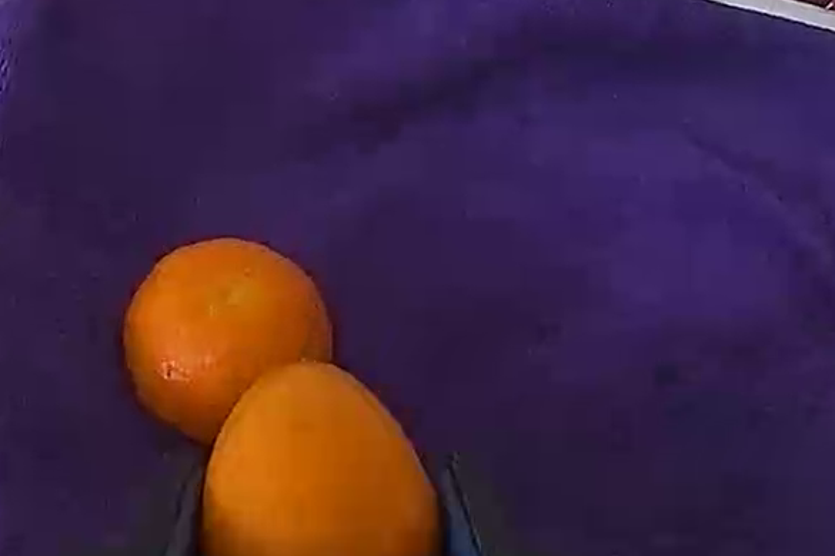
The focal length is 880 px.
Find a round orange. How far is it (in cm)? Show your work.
Location: (227, 331)
Edges: (132, 386), (302, 270)
Apparent size = sqrt((302 - 132)^2 + (386 - 270)^2) = 206 px
Actual size: about 3.9 cm
Depth = focal length * actual size / apparent size = 880 * 3.9 / 206 = 16.7 cm
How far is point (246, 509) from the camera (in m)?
0.10
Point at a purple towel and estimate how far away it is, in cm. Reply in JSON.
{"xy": [477, 131], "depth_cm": 24.8}
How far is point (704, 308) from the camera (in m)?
0.22
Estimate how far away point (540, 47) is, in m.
0.26
